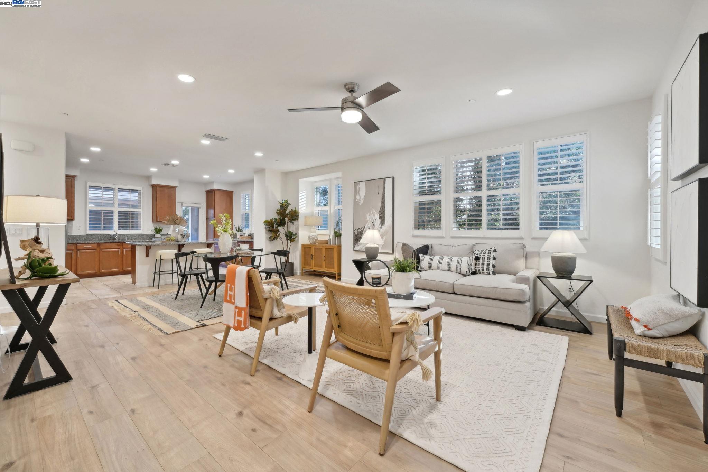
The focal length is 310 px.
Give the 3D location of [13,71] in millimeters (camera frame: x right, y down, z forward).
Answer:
(-3199, -1549, 2865)

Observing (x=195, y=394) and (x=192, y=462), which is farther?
(x=195, y=394)

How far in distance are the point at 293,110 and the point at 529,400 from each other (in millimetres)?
3201

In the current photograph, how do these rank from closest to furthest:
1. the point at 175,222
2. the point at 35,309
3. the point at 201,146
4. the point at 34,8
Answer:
1. the point at 34,8
2. the point at 35,309
3. the point at 201,146
4. the point at 175,222

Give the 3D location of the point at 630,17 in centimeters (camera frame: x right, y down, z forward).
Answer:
(202, -160, 223)

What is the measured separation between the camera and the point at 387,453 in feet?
5.23

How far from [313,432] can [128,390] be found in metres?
1.45

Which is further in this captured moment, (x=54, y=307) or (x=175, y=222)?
(x=175, y=222)

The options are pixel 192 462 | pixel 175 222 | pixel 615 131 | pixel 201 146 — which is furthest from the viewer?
pixel 175 222

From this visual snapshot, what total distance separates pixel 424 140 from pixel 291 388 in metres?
4.33

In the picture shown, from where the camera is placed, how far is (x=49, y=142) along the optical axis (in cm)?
451

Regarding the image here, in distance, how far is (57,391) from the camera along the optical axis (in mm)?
2172

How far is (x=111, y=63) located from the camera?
2764 mm

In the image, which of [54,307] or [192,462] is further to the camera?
[54,307]

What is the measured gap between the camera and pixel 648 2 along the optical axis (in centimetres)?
210

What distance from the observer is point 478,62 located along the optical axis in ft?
9.16

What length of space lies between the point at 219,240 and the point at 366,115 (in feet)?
9.52

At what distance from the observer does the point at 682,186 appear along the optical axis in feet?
7.27

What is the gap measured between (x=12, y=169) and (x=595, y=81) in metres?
7.30

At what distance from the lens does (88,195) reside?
25.6ft

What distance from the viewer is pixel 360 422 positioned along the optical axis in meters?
1.86

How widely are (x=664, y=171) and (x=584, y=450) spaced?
108 inches

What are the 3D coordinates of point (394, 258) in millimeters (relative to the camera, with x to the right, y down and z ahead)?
(385, 213, 2889)
